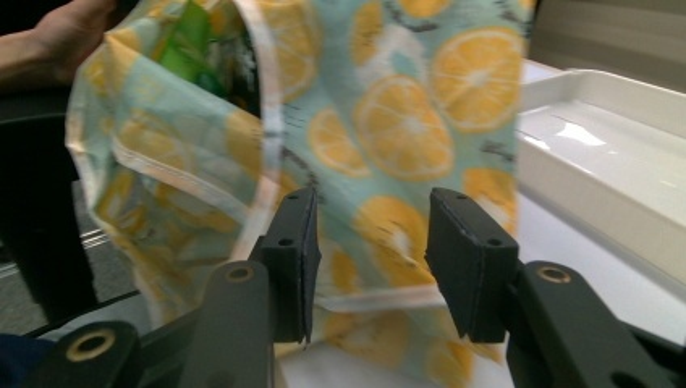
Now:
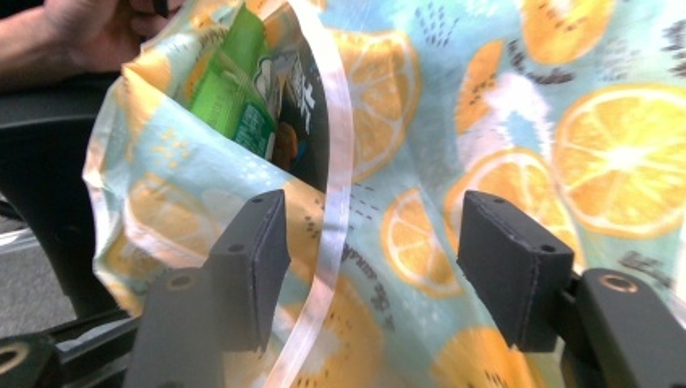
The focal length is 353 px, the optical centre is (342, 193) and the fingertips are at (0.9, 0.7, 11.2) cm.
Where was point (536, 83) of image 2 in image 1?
[412, 31]
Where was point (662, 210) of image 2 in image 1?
[501, 109]
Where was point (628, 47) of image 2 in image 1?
[473, 4]
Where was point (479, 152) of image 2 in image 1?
[373, 78]
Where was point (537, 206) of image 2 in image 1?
[415, 111]
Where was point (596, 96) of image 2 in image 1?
[455, 38]
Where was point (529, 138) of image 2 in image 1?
[409, 68]
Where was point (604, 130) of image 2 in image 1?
[463, 61]
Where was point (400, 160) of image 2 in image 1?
[315, 86]
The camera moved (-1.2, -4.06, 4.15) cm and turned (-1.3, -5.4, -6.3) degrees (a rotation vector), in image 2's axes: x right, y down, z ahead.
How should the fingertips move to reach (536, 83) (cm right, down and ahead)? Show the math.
Same point in image 1: (412, 31)
Lens distortion: small
Corrected for the turn = (412, 31) rotated by (1.3, 5.4, 6.3) degrees = (467, 28)
Parallax in x = 467 − 536 = -69 px
Pixels from centre = 467 − 342 = 125 px
Depth = (focal length × move right − pixels from centre × move ahead) ÷ parallax = (353 × (-1.2) − 125 × 4.15) ÷ (-69) = (-423.6 − 518.75) ÷ (-69) = -942.35 ÷ (-69) = 13.7 cm
Right of the camera = (x − centre x) × depth ÷ focal length = (536 − 342) × 13.7 ÷ 353 = 7.5 cm
Down from the camera = (y − centre y) × depth ÷ focal length = (83 − 193) × 13.7 ÷ 353 = -4.3 cm
From the fingertips = (right, down, depth) − fingertips = (7.5, -4.3, 13.7) − (0.9, 0.7, 11.2) = (6.6, -5.0, 2.5) cm
Between the fingers? no
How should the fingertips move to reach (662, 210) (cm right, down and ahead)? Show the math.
Same point in image 1: (501, 109)
Lens distortion: small
Corrected for the turn = (501, 109) rotated by (1.3, 5.4, 6.3) degrees = (553, 117)
Parallax in x = 553 − 662 = -109 px
Pixels from centre = 553 − 342 = 211 px
Depth = (focal length × move right − pixels from centre × move ahead) ÷ parallax = (353 × (-1.2) − 211 × 4.15) ÷ (-109) = (-423.6 − 875.65) ÷ (-109) = -1299.25 ÷ (-109) = 11.9 cm
Right of the camera = (x − centre x) × depth ÷ focal length = (662 − 342) × 11.9 ÷ 353 = 10.8 cm
Down from the camera = (y − centre y) × depth ÷ focal length = (210 − 193) × 11.9 ÷ 353 = 0.6 cm
From the fingertips = (right, down, depth) − fingertips = (10.8, 0.6, 11.9) − (0.9, 0.7, 11.2) = (9.9, -0.1, 0.7) cm
Between the fingers? no
